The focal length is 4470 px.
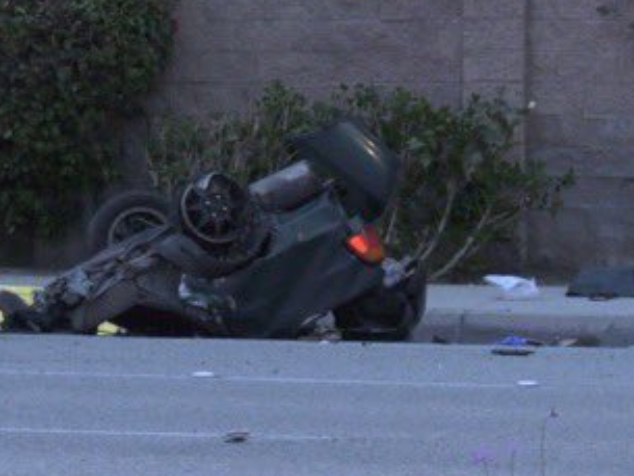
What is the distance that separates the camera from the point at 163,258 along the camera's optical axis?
2784cm

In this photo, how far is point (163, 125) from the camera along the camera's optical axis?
121ft

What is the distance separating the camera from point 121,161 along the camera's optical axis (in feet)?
123

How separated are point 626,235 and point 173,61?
415 centimetres

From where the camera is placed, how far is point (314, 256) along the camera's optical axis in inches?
1089

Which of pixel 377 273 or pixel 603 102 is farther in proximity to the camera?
pixel 603 102

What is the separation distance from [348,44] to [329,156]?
26.8 feet

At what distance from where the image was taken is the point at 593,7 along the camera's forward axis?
35.6 meters

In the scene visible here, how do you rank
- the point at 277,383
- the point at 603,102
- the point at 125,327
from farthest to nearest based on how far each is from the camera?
1. the point at 603,102
2. the point at 125,327
3. the point at 277,383

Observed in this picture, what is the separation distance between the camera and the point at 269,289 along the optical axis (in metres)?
27.8

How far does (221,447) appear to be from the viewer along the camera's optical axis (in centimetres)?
1964

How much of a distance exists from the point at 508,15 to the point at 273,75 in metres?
2.19

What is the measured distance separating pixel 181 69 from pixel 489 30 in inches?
114

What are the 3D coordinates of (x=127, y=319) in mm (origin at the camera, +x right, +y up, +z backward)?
(-1210, -519, -28584)

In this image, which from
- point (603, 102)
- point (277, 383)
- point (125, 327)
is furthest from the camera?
point (603, 102)

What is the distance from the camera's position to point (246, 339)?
28127 mm

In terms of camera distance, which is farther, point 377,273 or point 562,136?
point 562,136

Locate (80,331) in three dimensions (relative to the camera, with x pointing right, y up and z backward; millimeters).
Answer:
(-1517, -599, -28605)

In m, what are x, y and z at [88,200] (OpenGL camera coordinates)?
(-1.91, 0.31, -37.33)

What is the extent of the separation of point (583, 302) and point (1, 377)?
8490mm

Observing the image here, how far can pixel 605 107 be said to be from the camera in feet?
118

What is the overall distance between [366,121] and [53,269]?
12.8ft

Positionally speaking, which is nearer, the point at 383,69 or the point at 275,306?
the point at 275,306
